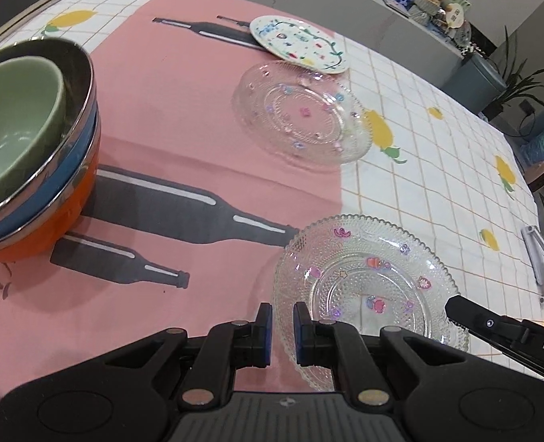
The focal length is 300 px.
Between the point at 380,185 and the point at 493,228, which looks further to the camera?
the point at 493,228

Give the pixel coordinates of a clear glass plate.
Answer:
(369,288)

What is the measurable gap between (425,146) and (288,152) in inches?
8.83

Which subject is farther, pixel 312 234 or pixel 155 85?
pixel 155 85

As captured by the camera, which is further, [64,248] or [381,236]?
[381,236]

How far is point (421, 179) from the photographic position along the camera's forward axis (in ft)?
1.099

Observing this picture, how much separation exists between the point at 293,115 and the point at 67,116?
23.3cm

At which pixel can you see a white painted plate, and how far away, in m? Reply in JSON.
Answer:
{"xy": [299, 42], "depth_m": 0.375}

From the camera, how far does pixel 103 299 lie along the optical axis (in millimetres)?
169

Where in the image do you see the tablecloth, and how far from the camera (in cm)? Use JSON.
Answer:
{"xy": [425, 139], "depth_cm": 38.2}

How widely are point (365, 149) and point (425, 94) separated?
0.931 feet

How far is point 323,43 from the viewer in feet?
1.311

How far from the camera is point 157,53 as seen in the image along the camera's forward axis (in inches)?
11.21

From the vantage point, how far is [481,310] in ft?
0.532

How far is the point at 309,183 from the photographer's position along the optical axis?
26.7 centimetres

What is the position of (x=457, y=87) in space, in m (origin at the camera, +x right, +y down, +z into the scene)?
(0.982, -0.740, 1.272)

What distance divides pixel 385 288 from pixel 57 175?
22.1 cm

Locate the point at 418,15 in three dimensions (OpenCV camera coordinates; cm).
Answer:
(76.0, -112.1, 118.4)

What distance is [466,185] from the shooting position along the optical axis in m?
0.377

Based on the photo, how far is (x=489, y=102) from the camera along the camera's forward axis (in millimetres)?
1211
